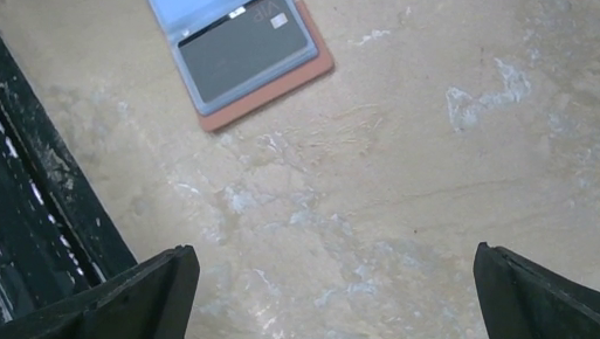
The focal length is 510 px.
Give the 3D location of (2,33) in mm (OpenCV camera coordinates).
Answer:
(-246, -114, 435)

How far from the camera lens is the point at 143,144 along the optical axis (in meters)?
0.39

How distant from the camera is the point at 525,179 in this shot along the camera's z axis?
0.32 metres

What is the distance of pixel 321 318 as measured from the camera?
13.32 inches

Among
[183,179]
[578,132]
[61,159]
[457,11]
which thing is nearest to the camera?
[578,132]

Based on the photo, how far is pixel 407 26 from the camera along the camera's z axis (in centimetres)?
35.0

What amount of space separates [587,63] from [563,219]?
0.342ft

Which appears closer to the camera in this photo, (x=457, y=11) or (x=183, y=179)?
(x=457, y=11)

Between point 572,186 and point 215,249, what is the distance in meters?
0.24

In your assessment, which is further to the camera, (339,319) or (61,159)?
(61,159)

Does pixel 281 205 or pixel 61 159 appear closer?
pixel 281 205

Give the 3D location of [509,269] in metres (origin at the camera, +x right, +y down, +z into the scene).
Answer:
(0.051, 0.024, 0.120)

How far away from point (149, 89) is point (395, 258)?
0.730 feet

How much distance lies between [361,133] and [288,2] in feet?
0.36

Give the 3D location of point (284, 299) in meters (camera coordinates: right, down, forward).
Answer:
(-0.009, 0.087, 0.346)

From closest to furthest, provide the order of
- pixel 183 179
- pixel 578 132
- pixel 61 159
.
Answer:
pixel 578 132 < pixel 183 179 < pixel 61 159

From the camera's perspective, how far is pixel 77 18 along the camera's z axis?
0.42 metres

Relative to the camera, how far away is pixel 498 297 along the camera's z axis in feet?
0.42

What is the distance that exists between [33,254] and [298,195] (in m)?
0.20

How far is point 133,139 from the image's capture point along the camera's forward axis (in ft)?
1.28

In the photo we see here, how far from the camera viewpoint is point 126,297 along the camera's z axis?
0.350 ft

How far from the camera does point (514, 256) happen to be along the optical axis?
0.13 meters

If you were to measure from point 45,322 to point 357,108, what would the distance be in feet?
0.92
